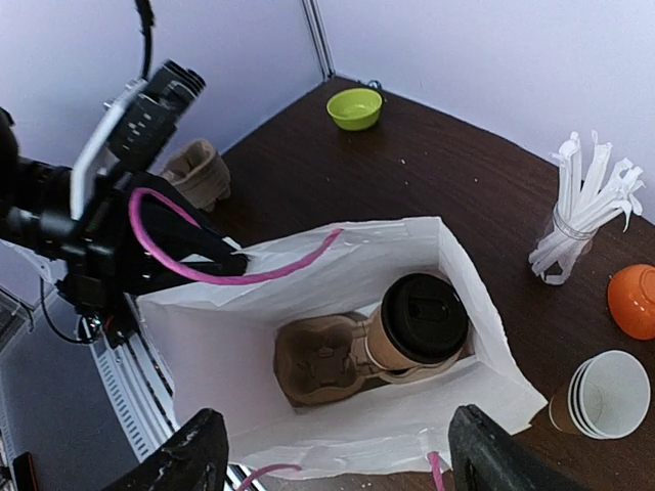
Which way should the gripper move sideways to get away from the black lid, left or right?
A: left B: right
A
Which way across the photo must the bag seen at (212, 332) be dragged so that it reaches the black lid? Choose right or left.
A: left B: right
B
